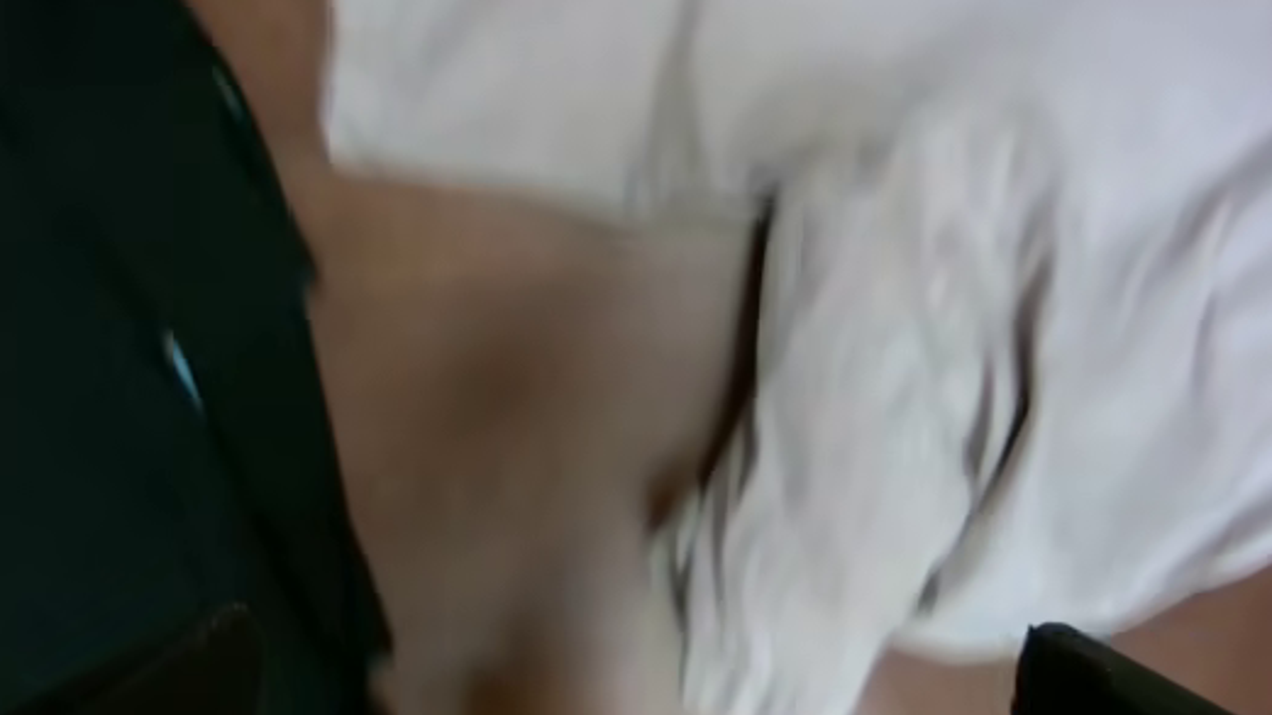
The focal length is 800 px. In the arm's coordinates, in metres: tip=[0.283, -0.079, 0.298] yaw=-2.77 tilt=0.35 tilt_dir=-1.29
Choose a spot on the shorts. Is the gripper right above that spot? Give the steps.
Shorts: pixel (1009, 272)
Where the gripper would land: (622, 371)
Gap right in the picture ≈ 0.195 m
Gap up in the picture ≈ 0.053 m
Picture right, in the arm's axes = (cos(yaw), sin(yaw)) = (cos(-2.77), sin(-2.77)) = (-0.932, -0.363)
Picture up, in the arm's axes = (-sin(yaw), cos(yaw)) = (0.363, -0.932)
Move = gap right · picture right + gap up · picture up = 0.195 · (-0.932, -0.363) + 0.053 · (0.363, -0.932) = (-0.163, -0.120) m
Target = tip + move = (0.283, -0.079) + (-0.163, -0.120) = (0.120, -0.199) m
Length of the move = √((-0.163)² + (-0.120)²) = 0.202 m
Lined up (within 0.02 m)? 0.202 ≥ 0.02, so no
